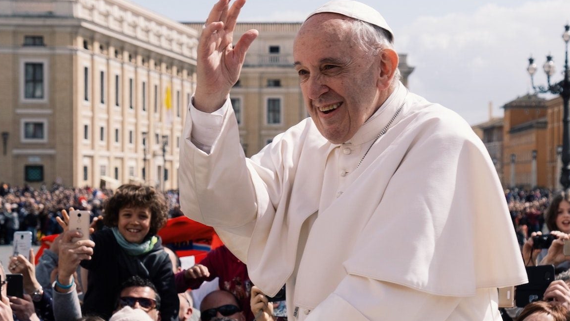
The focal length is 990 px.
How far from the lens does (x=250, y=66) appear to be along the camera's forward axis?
78.3 meters

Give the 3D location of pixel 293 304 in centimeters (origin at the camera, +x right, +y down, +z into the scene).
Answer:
(2, 39, 271)

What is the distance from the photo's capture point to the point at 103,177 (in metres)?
56.1

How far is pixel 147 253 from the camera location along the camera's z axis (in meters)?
5.92

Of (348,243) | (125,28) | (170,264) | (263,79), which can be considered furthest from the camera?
(263,79)

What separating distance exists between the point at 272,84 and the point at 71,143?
26480 millimetres

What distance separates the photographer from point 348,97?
2.58 m

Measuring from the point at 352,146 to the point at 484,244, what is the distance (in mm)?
449

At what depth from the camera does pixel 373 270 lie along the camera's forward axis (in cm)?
230

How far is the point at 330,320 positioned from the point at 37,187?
55081 mm

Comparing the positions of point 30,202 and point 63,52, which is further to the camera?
point 63,52

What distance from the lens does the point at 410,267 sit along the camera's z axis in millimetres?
2297

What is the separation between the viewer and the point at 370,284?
231 centimetres

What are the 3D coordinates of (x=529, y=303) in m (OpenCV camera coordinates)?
(1.24, 0.72, 5.00)

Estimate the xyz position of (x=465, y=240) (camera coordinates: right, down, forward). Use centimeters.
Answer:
(44, 20, 241)

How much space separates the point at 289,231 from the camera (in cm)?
270

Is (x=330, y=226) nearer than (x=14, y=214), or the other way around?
(x=330, y=226)

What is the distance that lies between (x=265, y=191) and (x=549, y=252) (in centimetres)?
380

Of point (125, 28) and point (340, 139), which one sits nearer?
point (340, 139)

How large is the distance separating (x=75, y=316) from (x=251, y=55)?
74263 millimetres

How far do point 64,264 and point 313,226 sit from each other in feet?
9.55

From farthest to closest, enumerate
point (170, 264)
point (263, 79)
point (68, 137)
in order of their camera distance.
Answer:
point (263, 79) → point (68, 137) → point (170, 264)

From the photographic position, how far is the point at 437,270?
92.0 inches
